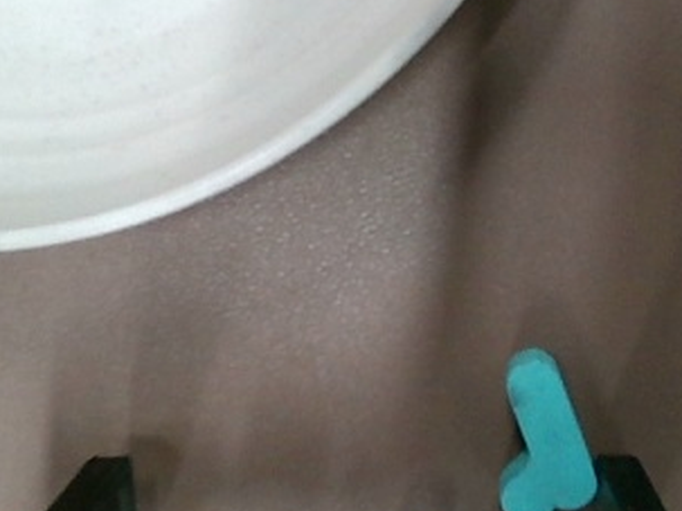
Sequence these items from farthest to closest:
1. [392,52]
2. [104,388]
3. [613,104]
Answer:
[104,388]
[613,104]
[392,52]

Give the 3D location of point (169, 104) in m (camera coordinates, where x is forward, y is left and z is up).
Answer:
(0.146, 0.028, 0.025)

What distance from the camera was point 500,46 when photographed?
0.14m

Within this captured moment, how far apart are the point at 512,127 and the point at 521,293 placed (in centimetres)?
2.9

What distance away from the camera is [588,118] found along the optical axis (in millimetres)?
143

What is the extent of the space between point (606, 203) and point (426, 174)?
3.1 centimetres

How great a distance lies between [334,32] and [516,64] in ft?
0.10

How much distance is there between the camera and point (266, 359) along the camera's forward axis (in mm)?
159

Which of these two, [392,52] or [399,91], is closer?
[392,52]

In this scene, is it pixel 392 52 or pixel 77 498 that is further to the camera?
pixel 77 498

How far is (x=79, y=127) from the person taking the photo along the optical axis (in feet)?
0.49

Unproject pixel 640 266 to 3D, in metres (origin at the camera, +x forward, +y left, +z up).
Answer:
(0.145, -0.051, -0.002)

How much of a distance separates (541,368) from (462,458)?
23 mm

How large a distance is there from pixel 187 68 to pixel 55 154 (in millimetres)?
26

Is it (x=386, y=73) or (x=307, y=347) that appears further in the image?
(x=307, y=347)

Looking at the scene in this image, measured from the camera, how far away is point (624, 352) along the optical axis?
14.7cm

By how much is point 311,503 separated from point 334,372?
2.4 centimetres

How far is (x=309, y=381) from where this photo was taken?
0.518 feet

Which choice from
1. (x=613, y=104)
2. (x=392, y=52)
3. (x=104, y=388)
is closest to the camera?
(x=392, y=52)

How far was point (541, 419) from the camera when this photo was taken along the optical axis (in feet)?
0.47

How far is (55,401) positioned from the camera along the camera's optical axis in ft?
0.55

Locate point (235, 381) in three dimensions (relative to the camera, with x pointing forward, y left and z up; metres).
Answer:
(0.160, 0.018, -0.022)

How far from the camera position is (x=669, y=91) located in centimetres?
14.0
